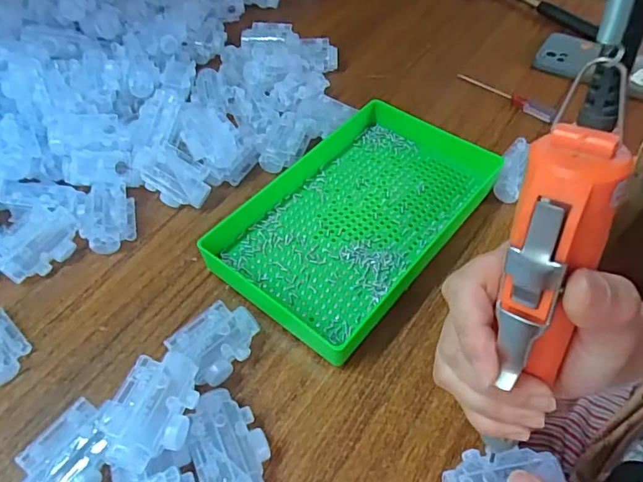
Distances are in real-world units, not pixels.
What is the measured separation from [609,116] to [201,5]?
577 mm

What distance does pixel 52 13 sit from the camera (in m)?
0.542

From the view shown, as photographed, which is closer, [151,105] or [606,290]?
[606,290]

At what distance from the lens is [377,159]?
48.5 centimetres

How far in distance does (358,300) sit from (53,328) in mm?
240

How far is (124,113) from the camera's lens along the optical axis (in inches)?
20.85

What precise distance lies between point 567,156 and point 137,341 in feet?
1.078

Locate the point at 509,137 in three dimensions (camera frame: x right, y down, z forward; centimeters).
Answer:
(20.3, -11.2, 53.1)

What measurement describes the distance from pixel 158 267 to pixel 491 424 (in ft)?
0.974

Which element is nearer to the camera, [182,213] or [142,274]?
[142,274]

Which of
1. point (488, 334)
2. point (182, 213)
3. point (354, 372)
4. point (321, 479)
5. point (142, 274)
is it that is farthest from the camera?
point (182, 213)

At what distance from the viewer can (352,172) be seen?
47.3 centimetres

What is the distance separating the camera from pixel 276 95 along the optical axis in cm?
52.6

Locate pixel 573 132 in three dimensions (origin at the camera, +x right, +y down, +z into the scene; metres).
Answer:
(0.086, -0.037, 0.169)

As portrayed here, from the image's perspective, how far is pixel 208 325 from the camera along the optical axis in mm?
359

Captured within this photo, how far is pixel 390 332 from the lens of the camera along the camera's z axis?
387 mm

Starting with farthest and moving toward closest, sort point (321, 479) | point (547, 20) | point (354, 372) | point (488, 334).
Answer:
1. point (547, 20)
2. point (354, 372)
3. point (321, 479)
4. point (488, 334)

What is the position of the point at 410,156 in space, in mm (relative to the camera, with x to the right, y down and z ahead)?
(88, -84, 490)

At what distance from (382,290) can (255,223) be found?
12.7 centimetres

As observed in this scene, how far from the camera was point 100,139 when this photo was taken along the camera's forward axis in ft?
1.471

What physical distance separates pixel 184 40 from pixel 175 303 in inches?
13.55

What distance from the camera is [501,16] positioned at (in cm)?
66.7

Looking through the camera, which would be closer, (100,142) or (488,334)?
(488,334)
